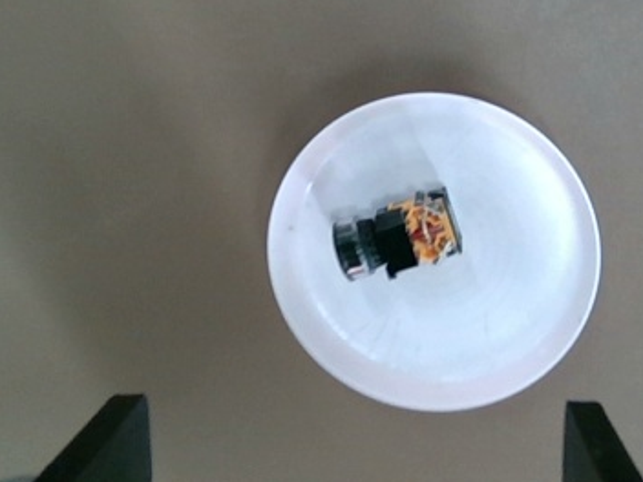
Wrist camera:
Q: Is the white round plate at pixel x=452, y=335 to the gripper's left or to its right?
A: The white round plate? right.
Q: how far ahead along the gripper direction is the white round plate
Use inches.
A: Estimated 9.6 in.
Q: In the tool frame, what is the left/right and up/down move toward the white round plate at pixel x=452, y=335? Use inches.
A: It's 1.5 in right and 2.8 in down in the gripper's frame.
